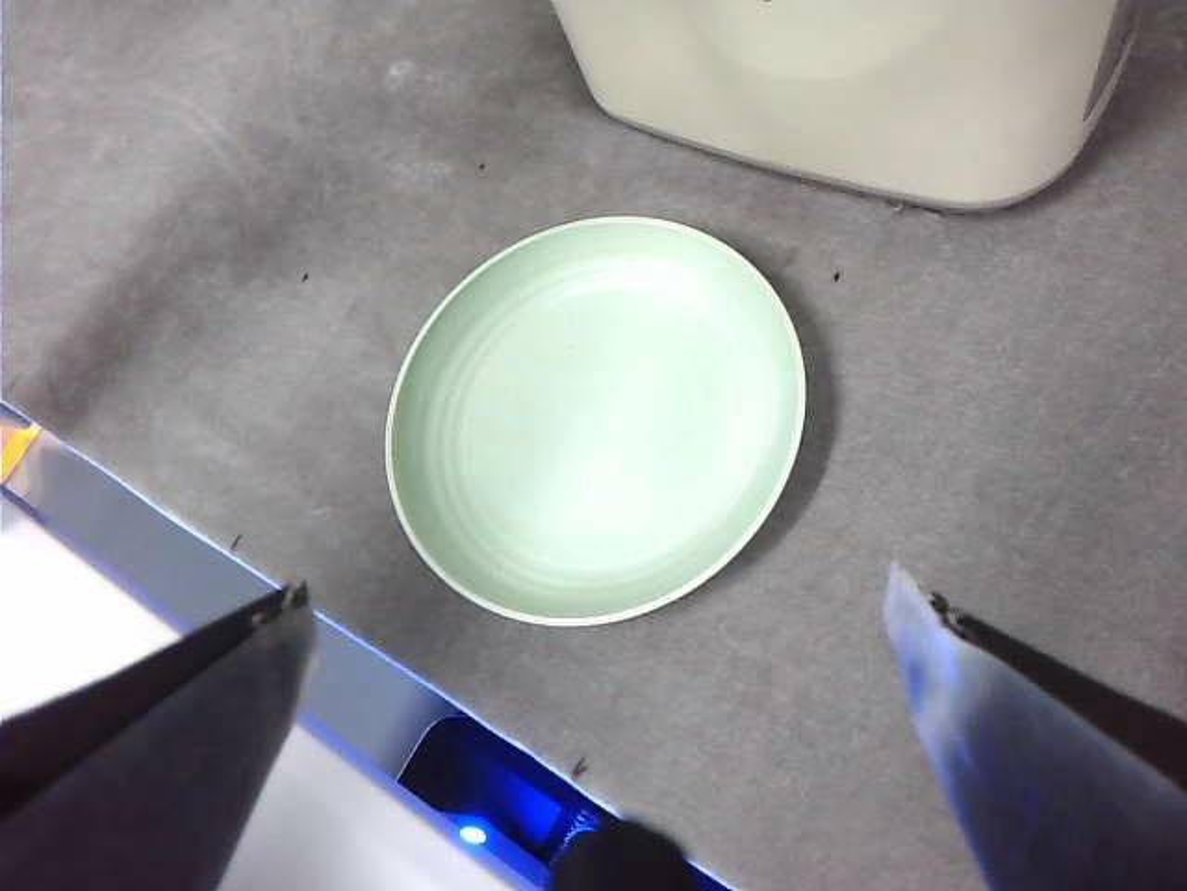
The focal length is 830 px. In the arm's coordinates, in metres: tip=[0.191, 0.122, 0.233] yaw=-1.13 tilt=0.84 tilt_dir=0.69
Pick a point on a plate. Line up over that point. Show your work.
Plate: pixel (598, 416)
Where the gripper would land: (747, 742)
Offset right in the picture ≈ -0.060 m
Offset up in the picture ≈ 0.143 m
Picture right, in the arm's axes = (cos(yaw), sin(yaw)) = (cos(-1.13), sin(-1.13)) = (0.427, -0.904)
Picture up, in the arm's axes = (-sin(yaw), cos(yaw)) = (0.904, 0.427)
Move = offset right × picture right + offset up × picture up = -0.060 × (0.427, -0.904) + 0.143 × (0.904, 0.427) = (0.104, 0.115) m
New position = tip + move = (0.191, 0.122) + (0.104, 0.115) = (0.295, 0.237) m
Length of the move = √(0.104² + 0.115²) = 0.155 m
Lined up before moving (within 0.02 m)? 0.155 ≥ 0.02, so no
